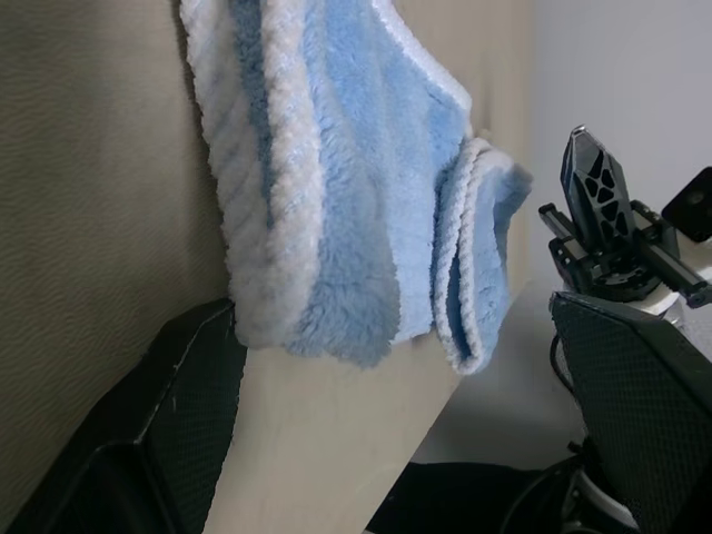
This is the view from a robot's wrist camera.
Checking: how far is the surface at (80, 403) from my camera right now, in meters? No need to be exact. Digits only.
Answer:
0.07
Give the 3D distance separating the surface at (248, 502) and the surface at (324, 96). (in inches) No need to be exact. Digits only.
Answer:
4
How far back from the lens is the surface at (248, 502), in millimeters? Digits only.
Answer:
108
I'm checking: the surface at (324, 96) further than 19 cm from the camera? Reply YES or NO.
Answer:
NO
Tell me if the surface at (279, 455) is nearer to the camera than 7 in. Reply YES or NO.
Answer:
YES
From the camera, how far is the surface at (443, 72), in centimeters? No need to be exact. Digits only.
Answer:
18
